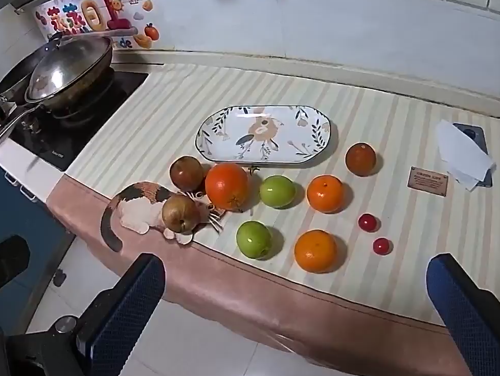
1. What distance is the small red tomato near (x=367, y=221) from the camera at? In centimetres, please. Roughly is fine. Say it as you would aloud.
Forty-nine centimetres
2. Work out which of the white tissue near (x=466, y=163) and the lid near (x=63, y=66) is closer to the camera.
The white tissue
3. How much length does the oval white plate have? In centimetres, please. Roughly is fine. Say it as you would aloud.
Twenty-eight centimetres
